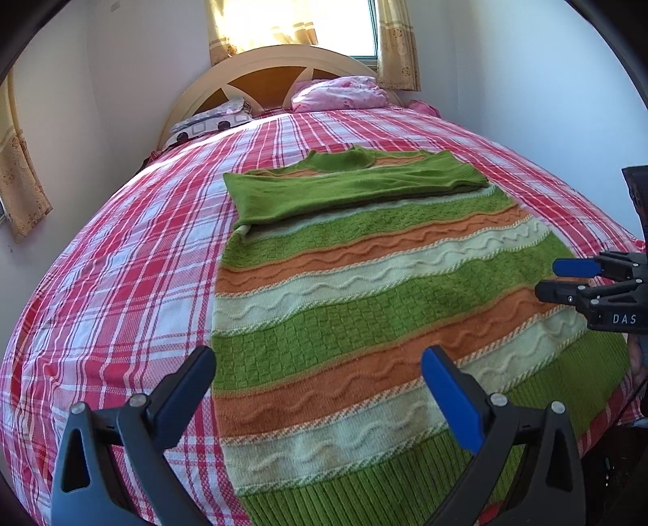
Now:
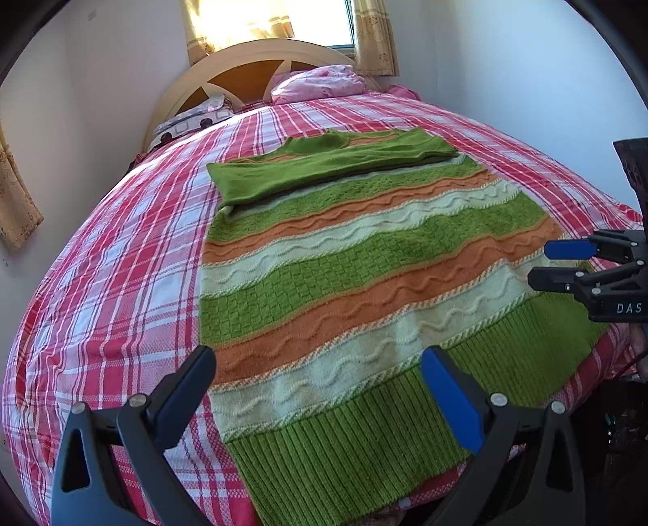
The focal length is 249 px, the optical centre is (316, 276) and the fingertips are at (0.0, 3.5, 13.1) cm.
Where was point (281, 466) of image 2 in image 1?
[299, 524]
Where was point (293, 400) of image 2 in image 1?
[315, 461]
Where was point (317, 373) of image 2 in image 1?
[342, 434]
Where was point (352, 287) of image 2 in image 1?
[385, 342]
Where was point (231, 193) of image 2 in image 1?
[249, 211]
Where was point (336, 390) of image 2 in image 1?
[362, 454]
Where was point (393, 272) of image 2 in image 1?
[429, 327]
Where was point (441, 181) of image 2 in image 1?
[474, 216]
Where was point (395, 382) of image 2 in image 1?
[423, 447]
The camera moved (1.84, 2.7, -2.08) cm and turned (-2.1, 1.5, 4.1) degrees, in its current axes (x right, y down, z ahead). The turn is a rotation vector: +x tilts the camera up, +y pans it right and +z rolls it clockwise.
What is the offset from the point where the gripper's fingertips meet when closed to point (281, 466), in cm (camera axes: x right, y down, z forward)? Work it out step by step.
Same point in image 1: (299, 524)
Lens distortion: too large to triangulate
Estimated depth: about 11.5 cm
Right of the camera: about -2.1 cm
Down from the camera: about 11.4 cm
Offset = (right, down, depth) - fingertips = (-2.1, 11.4, 11.5) - (0.0, 3.5, 13.1) = (-2.1, 7.9, -1.6) cm
Would closing now pinch that exact spot? no
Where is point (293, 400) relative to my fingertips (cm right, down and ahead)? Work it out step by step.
Same point in image 1: (315, 461)
Lens distortion: too large to triangulate
Estimated depth: about 14.1 cm
Right of the camera: about -1.5 cm
Down from the camera: about 7.8 cm
Offset = (right, down, depth) - fingertips = (-1.5, 7.8, 14.1) - (0.0, 3.5, 13.1) = (-1.5, 4.3, 1.0) cm
Would closing now pinch that exact spot? no
